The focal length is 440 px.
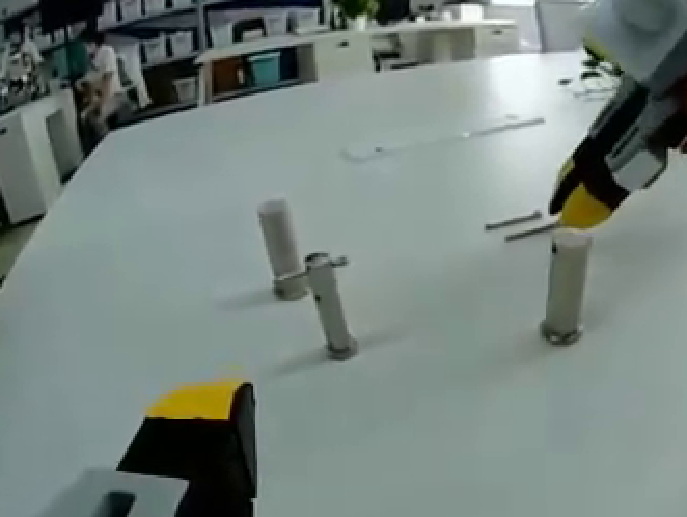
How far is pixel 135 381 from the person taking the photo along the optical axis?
0.25 metres

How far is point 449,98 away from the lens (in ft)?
2.46

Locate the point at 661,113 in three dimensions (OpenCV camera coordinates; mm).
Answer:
(184, -84, 198)

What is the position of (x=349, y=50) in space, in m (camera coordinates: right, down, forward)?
(-0.015, -1.390, 2.761)

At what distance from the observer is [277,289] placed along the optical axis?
315 mm

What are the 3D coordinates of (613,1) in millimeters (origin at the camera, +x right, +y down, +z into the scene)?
(141, -141, 176)

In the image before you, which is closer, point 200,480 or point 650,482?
point 200,480

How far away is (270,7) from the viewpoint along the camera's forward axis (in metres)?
4.50

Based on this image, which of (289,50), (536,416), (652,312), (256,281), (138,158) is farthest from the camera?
(289,50)

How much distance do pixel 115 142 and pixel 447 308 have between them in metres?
0.84

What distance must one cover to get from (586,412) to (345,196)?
311 mm

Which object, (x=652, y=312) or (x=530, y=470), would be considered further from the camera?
(x=652, y=312)

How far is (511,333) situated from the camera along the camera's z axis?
0.24 meters

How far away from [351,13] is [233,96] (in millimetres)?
1813

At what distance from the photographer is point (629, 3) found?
0.17 m

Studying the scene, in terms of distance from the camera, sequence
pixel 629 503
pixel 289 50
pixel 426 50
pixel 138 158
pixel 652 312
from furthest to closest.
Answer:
pixel 289 50 > pixel 426 50 > pixel 138 158 > pixel 652 312 > pixel 629 503

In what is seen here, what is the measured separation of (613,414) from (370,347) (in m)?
0.14

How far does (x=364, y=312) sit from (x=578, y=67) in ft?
3.46

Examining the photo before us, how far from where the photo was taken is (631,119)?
9.59 inches

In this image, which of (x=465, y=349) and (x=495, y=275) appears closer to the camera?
(x=465, y=349)

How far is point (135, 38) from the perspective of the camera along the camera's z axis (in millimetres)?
4330

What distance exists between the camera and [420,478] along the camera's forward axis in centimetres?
17.5

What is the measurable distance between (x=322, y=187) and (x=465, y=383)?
295mm
